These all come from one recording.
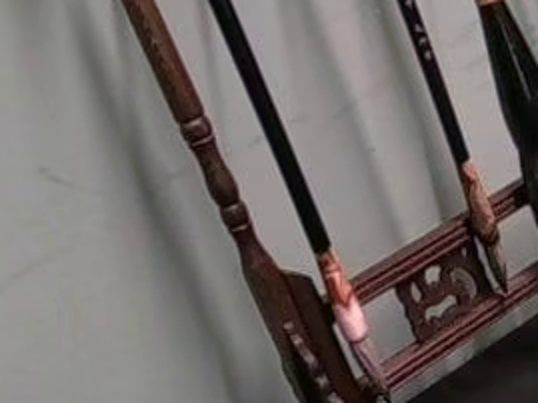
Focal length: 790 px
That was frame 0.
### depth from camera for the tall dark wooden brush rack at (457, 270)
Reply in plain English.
433 millimetres from the camera.

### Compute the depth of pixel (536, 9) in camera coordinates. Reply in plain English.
531 millimetres from the camera.

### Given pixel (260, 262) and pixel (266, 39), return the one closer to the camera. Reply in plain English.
Pixel (260, 262), by the look of it.

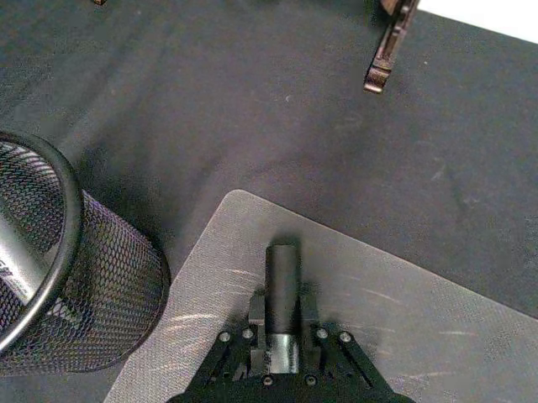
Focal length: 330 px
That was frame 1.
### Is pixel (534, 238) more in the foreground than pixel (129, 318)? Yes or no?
No.

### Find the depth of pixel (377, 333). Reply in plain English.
Depth: 176 millimetres.

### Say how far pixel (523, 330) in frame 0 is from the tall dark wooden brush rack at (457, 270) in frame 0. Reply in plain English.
approx 116 millimetres

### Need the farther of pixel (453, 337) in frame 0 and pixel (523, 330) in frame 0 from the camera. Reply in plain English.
Pixel (523, 330) in frame 0 is deeper.

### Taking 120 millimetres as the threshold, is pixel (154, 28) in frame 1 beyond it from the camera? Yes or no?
Yes.

